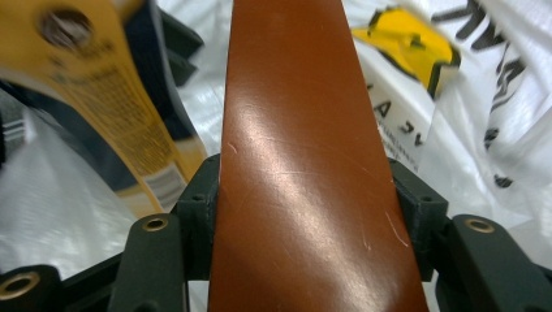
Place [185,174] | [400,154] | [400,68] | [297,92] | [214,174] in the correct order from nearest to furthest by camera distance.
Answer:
[214,174]
[297,92]
[185,174]
[400,154]
[400,68]

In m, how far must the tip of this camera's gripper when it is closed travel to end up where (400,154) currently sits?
0.10

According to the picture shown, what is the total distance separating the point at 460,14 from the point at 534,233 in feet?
0.41

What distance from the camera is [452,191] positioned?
0.16 m

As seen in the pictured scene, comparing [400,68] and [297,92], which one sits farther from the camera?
[400,68]

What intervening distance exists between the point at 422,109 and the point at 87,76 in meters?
0.20

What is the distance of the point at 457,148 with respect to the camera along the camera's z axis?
0.18 m

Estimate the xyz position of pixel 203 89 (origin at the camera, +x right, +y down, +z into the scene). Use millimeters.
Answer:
(-56, -53, 220)

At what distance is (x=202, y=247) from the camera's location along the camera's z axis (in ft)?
0.25

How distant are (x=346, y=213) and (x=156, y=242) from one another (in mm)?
50

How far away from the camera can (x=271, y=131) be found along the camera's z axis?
0.10 metres

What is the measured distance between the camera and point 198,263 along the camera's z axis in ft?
0.25

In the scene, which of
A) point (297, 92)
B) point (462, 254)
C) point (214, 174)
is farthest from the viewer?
point (297, 92)

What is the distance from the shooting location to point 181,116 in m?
0.13

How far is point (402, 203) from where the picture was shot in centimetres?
8.0

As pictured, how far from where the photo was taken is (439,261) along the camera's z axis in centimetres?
7.3

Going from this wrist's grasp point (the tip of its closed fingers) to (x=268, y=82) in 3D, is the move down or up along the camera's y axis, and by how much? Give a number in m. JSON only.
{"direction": "up", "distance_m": 0.039}

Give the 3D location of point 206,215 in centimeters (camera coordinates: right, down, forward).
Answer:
(-1.8, 1.5, 7.4)

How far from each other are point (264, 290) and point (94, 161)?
93 mm

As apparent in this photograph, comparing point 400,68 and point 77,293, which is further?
point 400,68

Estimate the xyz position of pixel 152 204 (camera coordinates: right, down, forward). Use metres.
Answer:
(-0.061, 0.024, 0.141)

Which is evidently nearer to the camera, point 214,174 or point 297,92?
point 214,174

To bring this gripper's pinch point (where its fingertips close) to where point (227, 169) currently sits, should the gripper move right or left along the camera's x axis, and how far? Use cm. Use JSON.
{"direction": "left", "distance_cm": 2.4}

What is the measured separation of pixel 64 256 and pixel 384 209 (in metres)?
0.16

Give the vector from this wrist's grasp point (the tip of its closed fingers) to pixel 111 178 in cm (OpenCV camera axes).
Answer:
(-8.2, 0.2, 1.3)

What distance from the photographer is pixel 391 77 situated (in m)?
0.22

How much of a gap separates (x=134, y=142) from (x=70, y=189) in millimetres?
86
